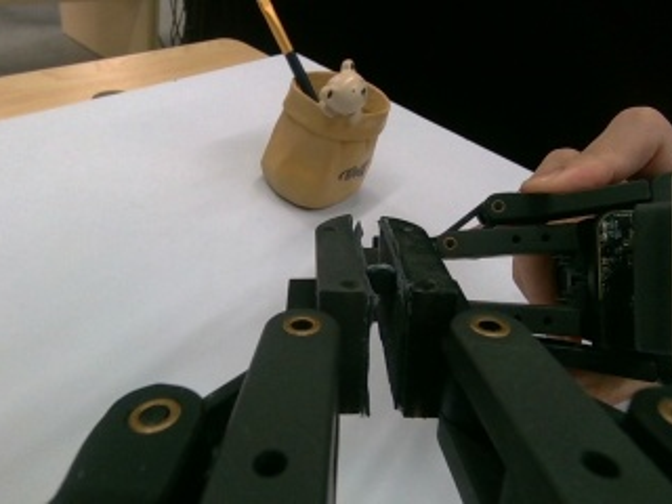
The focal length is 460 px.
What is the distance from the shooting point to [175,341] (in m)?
0.229

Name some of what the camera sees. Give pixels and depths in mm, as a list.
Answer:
- brush (286, 49): 301 mm

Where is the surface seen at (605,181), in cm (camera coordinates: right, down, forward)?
(9.4, -2.5, 16.1)

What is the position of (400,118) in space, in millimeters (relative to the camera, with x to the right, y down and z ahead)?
(70, -147, 503)

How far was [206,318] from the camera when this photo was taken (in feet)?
0.802

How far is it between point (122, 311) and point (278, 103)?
0.953 ft

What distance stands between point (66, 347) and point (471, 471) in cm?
20.2

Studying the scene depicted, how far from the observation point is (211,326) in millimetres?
242

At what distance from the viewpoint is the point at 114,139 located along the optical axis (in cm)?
33.9

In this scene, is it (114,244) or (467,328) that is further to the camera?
(114,244)

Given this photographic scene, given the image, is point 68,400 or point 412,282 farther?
point 68,400

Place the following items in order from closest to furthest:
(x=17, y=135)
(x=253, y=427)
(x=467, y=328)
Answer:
(x=253, y=427)
(x=467, y=328)
(x=17, y=135)

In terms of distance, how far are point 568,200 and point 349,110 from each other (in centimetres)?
16.2

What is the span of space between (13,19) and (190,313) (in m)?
2.391

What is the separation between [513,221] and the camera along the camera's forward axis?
176 mm

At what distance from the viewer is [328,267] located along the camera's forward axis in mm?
89

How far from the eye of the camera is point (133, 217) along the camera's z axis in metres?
0.285

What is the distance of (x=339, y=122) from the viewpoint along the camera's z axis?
11.72 inches
